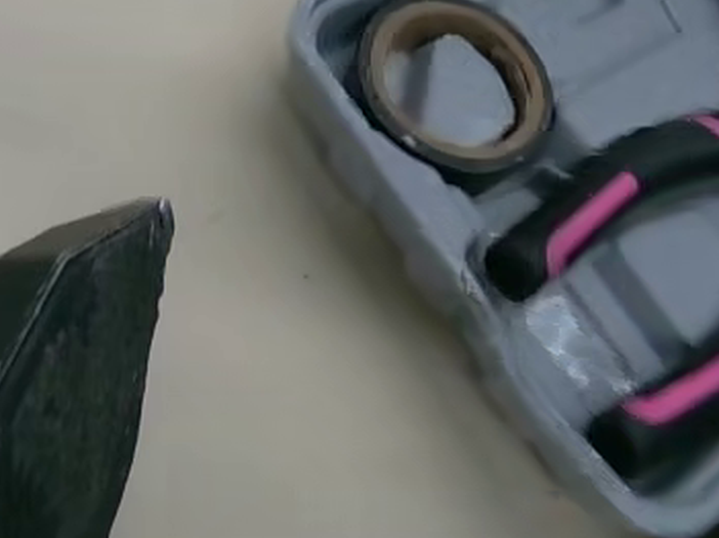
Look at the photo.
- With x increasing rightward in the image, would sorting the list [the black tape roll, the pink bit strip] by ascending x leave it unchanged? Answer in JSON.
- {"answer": "yes"}
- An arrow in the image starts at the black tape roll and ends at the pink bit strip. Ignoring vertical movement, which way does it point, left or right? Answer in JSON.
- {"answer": "right"}
